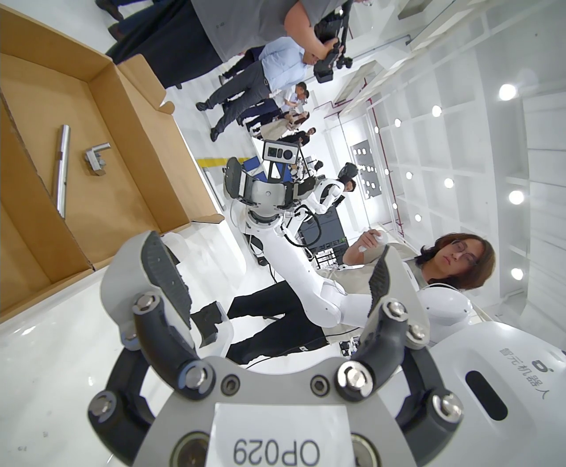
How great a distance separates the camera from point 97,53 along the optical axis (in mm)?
310

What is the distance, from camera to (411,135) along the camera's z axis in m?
4.53

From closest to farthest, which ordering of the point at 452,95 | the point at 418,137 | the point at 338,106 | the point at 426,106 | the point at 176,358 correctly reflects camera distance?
the point at 176,358 < the point at 452,95 < the point at 426,106 < the point at 418,137 < the point at 338,106

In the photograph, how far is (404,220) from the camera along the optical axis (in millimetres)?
5806

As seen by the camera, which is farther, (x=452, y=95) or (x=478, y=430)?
(x=452, y=95)

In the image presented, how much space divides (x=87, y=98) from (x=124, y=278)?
1.524 feet

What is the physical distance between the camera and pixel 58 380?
0.634ft

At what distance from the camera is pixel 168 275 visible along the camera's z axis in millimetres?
90

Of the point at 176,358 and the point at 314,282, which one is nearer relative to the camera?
the point at 176,358

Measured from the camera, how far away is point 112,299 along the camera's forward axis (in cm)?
7.2

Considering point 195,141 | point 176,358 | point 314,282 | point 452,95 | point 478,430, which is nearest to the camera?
point 176,358

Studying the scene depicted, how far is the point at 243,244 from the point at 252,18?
217.3 centimetres

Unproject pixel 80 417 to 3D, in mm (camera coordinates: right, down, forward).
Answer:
(-205, 188, 197)

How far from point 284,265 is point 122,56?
4.115 ft

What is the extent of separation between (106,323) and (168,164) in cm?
32.1

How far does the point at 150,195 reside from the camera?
1.315 feet

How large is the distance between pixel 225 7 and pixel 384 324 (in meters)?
1.17

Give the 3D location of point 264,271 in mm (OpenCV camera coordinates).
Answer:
(-154, 497, 3174)

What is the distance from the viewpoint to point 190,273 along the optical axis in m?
0.46

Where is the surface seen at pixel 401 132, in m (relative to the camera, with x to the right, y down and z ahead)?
(2.931, -2.442, 4.779)

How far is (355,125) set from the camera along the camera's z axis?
5817 mm

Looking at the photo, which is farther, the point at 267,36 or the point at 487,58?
the point at 487,58

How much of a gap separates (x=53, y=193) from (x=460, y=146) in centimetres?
490.7
